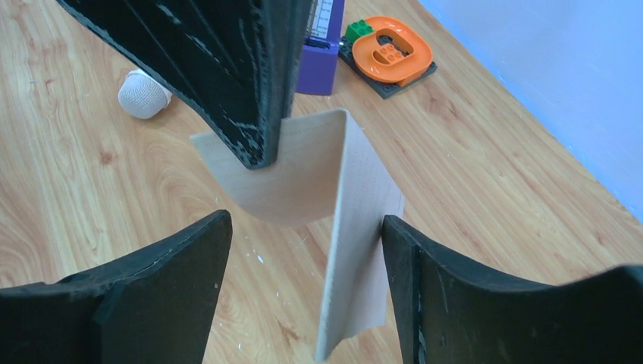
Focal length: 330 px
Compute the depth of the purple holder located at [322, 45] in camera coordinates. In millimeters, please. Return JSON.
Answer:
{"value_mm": 409}
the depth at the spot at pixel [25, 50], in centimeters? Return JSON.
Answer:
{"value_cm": 39.2}
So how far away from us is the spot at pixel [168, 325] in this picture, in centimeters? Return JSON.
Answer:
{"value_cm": 8.9}
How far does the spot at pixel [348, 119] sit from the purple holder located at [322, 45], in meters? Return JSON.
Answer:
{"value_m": 0.339}
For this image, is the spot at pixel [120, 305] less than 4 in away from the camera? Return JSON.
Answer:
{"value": true}
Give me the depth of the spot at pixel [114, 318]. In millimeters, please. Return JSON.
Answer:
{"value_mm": 67}
